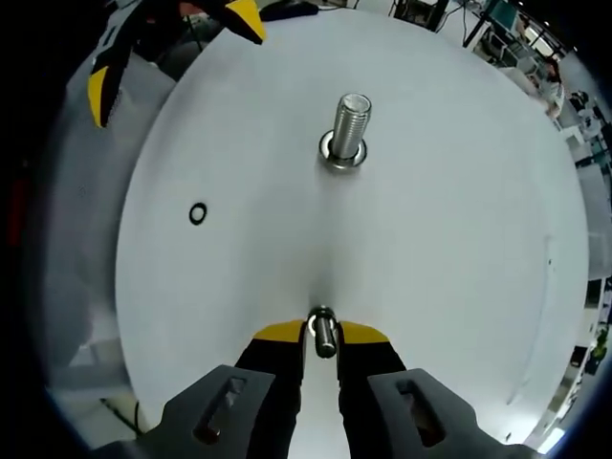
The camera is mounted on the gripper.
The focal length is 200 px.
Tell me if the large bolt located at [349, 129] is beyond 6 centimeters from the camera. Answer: yes
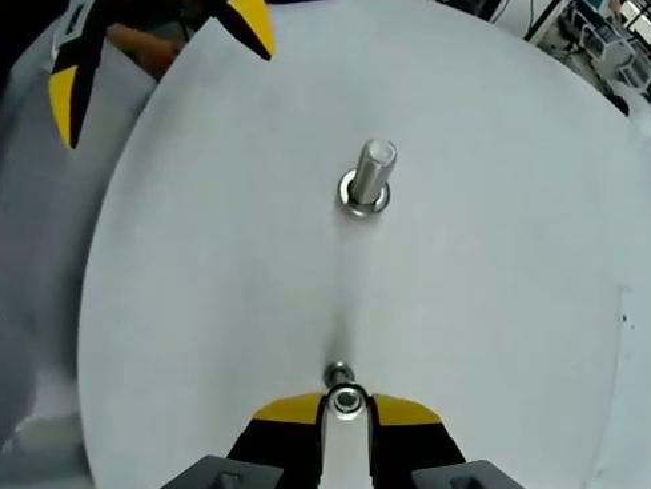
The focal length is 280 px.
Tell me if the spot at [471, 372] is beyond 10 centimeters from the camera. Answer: yes
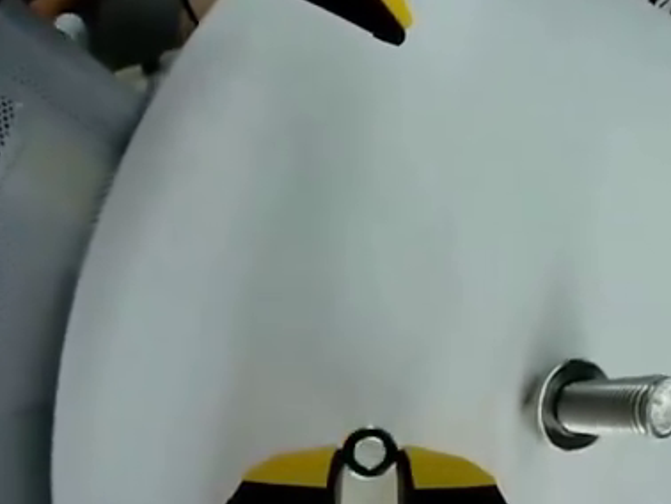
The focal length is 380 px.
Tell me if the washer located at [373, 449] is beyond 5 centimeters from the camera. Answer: yes
